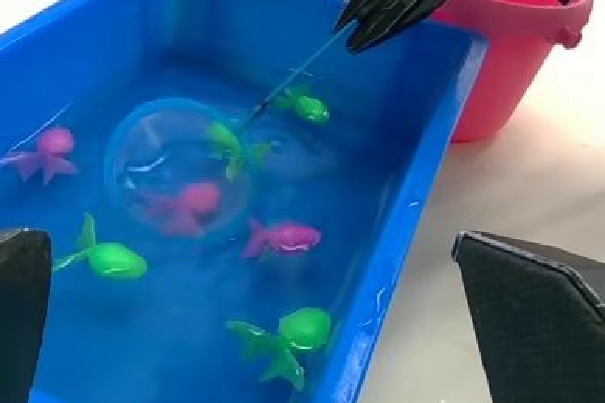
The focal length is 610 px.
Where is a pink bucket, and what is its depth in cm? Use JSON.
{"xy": [537, 17], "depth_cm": 29.5}
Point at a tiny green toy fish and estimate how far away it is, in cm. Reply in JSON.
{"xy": [303, 329], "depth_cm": 23.0}
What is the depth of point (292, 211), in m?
0.292
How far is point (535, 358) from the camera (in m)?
0.076
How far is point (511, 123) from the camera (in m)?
0.406
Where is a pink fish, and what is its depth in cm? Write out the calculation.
Position in the image: (289, 239)
Edge pixels: (250, 238), (320, 238)
Apparent size = 320 - 250 = 70 px
Physical size ≈ 3.2 cm
Distance from the camera = focal length · physical size / apparent size = 610 · 3.2 / 70 = 27.9 cm
